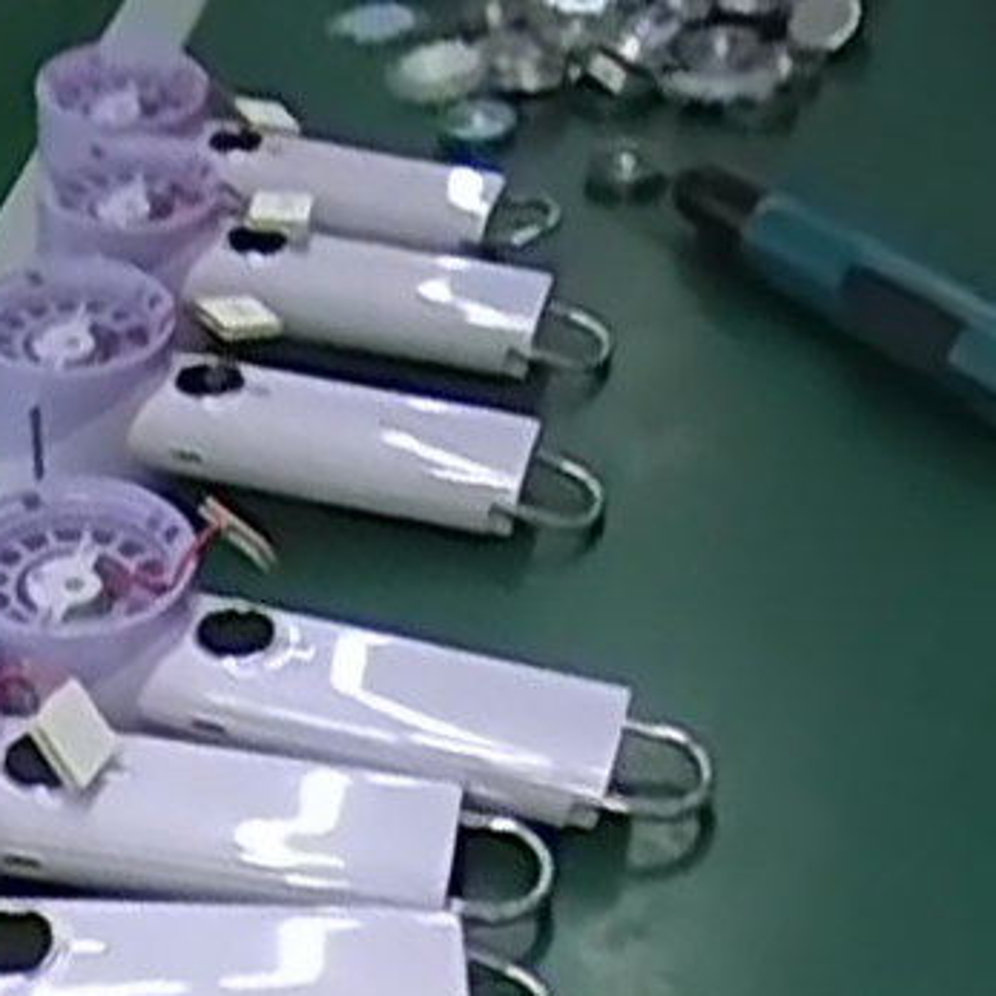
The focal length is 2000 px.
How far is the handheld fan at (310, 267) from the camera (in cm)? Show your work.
Opposite edges: (45, 169), (604, 369)
Physical span ≈ 20.0 cm
Span in the image = sqrt((604 - 45)^2 + (369 - 169)^2) = 594 px
Distance = focal length * physical span / span in the image = 2000 * 20.0 / 594 = 67.3 cm
